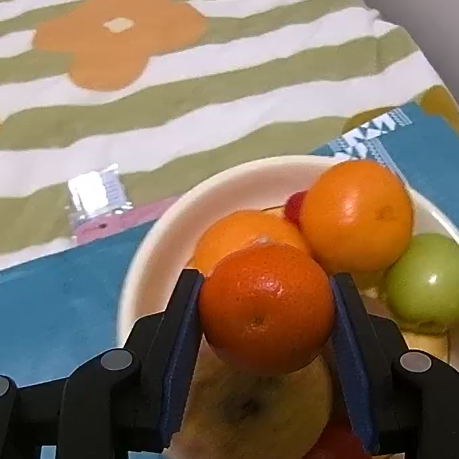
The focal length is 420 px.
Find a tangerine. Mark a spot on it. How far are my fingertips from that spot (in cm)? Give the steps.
Where the fingertips would meet: at (266, 285), depth ≈ 13.1 cm
Tangerine: at (264, 301), depth ≈ 9.4 cm
Forward = object depth − fingertip depth = 9.4 − 13.1 = -3.7 cm
Right of the fingertips ≈ 0.0 cm
Down from the fingertips ≈ -0.6 cm
Total distance = √(forward² + right² + down²) = √((-3.7)² + 0.0² + (-0.6)²) = 3.7 cm
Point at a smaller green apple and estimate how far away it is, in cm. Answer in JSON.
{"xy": [430, 282], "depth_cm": 19.3}
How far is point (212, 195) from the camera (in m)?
0.227
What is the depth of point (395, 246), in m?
0.193
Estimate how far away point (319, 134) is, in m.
0.543
